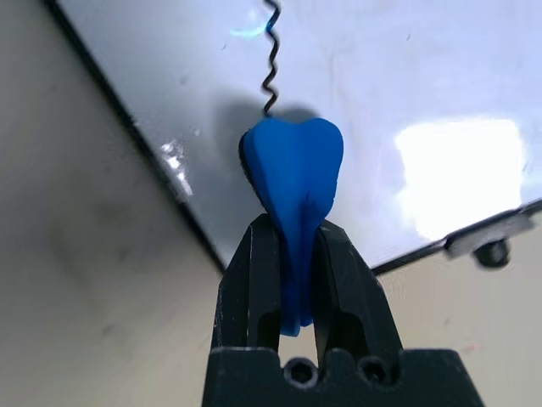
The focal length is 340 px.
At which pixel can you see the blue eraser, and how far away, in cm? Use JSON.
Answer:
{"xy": [295, 170], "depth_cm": 10.8}

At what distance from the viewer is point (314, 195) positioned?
10.9 centimetres

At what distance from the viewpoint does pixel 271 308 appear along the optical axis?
0.251 feet

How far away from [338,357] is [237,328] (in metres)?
0.022

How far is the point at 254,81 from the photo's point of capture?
0.431 ft

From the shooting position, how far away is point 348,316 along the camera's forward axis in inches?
3.02

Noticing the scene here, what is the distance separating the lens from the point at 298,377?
6.4 centimetres

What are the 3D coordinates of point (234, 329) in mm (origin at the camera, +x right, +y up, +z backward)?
(-8, -27, -72)

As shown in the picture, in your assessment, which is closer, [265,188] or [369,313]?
[369,313]

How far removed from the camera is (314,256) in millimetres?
105

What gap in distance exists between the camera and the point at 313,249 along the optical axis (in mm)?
107

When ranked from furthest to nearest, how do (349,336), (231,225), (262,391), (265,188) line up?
(231,225)
(265,188)
(349,336)
(262,391)

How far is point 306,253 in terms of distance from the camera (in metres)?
0.107

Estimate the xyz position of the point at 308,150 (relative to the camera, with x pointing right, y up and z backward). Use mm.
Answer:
(12, 17, -110)

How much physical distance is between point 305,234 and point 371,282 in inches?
1.11
